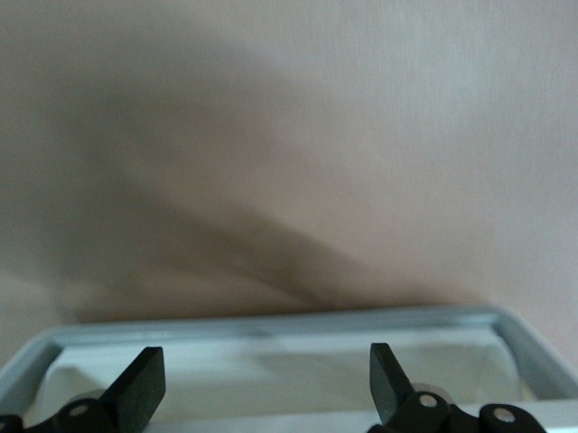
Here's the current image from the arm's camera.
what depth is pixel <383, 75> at The depth is 15.8 centimetres.
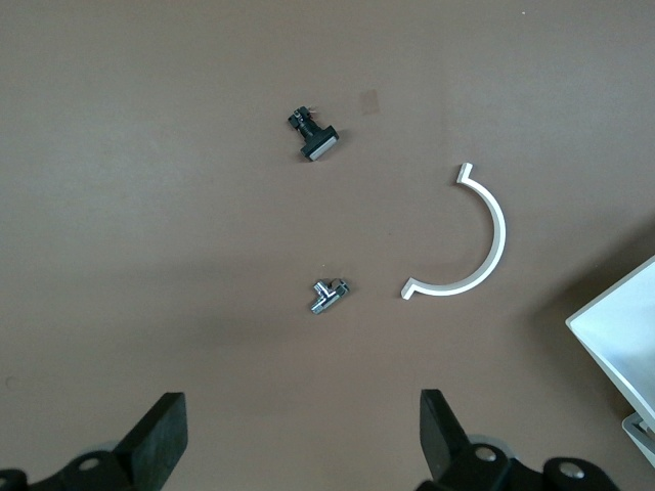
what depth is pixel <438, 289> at The depth is 53.2 centimetres.
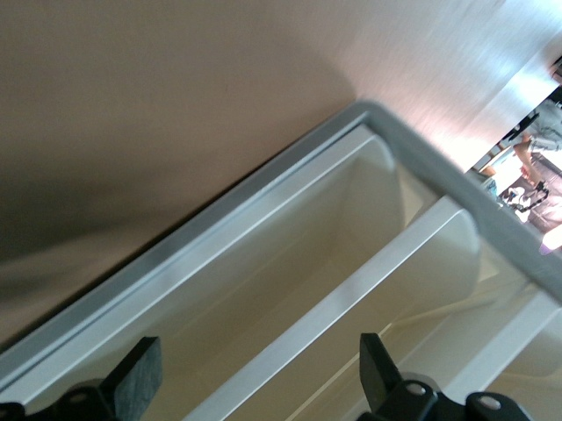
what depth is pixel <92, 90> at The depth is 10.1 centimetres.
